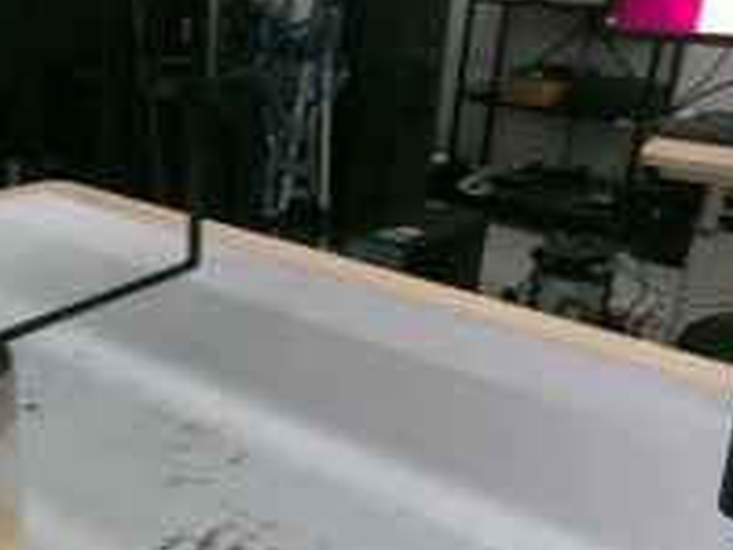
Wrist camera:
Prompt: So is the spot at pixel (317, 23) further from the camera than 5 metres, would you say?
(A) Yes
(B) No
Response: B

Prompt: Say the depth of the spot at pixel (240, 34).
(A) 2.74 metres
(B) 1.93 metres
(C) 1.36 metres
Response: A

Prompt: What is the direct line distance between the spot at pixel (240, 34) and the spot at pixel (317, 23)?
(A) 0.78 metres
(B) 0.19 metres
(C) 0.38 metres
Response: C

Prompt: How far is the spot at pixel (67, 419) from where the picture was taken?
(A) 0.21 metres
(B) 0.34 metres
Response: B

